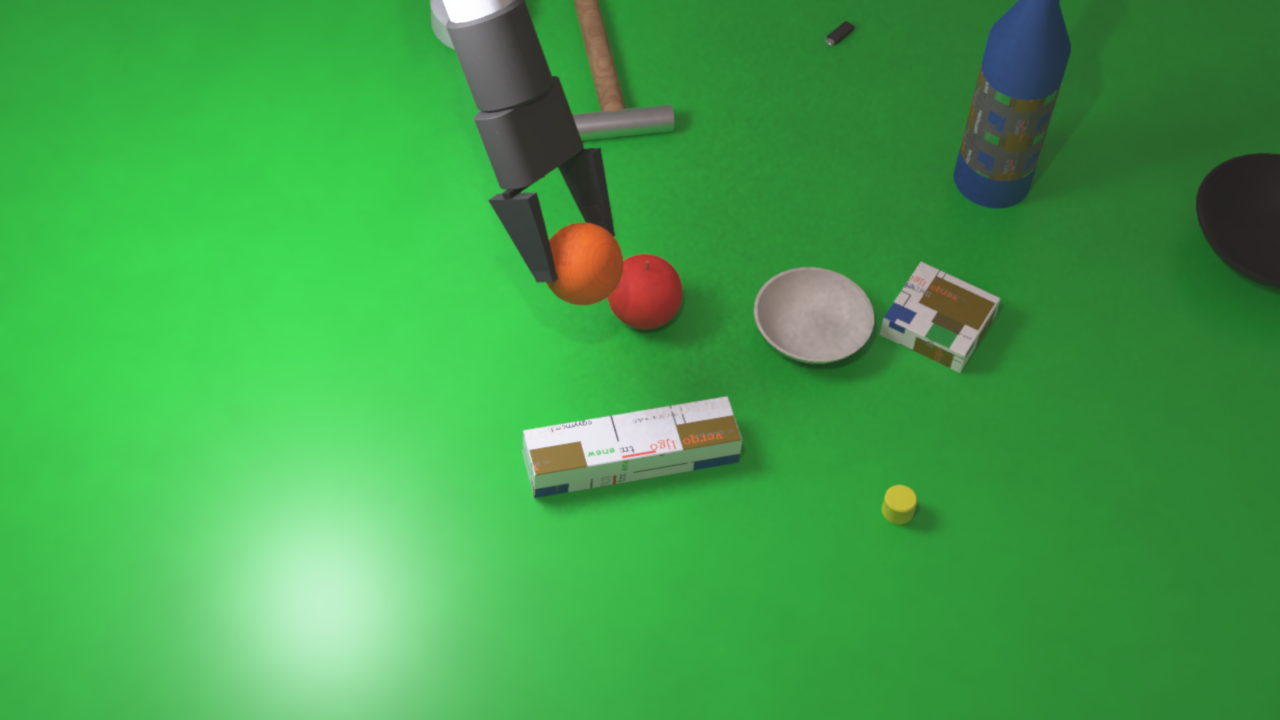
### What's the z-distance of the cylinder at (899,504) from the camera? In metres, please. Reply in plain English.
Close to 1.81 meters.

### Please give distance of the hammer at (610,88) from the cylinder at (899,504). In metres, please. Reply in plain English.
Looks like 0.54 meters.

### how far is it the box at (940,317) to pixel (439,18)
In metres, please. Reply in plain English.
0.60 meters

